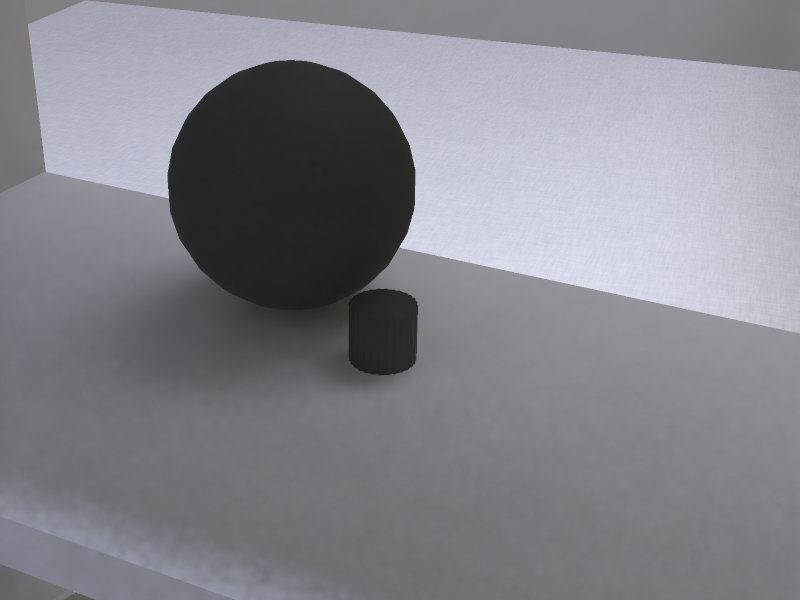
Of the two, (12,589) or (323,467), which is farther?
(12,589)

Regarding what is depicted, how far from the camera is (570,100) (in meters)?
1.278

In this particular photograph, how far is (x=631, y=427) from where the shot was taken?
288mm

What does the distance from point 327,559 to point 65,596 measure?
229 mm

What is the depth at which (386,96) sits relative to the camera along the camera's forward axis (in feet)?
4.199

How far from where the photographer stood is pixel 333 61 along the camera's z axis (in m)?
1.393

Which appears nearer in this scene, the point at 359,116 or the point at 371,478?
the point at 371,478

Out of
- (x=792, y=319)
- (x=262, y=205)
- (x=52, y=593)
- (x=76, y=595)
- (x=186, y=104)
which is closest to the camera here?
(x=262, y=205)

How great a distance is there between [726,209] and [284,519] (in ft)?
2.725

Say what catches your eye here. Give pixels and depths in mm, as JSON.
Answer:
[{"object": "cap", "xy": [383, 331], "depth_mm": 302}]

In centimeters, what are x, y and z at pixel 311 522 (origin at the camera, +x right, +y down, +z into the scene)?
(-1.8, 4.6, 25.3)

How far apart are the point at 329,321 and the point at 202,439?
6.4 centimetres

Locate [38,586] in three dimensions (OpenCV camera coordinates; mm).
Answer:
(-141, 112, 476)

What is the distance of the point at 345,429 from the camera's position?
0.935 ft

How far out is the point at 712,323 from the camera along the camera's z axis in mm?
335

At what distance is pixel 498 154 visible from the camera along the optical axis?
1129 millimetres

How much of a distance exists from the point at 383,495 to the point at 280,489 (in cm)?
2.2

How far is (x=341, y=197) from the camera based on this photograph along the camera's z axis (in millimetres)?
301
